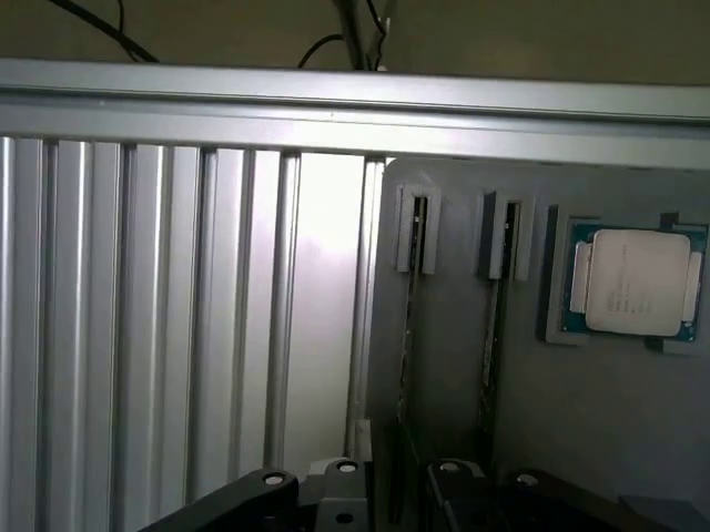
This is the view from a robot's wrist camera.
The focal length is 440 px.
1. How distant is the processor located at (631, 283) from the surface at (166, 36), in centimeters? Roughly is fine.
117
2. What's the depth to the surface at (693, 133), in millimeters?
190
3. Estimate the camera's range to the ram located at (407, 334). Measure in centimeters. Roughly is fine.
19
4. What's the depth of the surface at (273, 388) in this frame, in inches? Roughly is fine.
8
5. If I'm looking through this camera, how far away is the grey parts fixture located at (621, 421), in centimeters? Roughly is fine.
19
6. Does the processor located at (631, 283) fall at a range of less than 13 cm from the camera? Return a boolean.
False
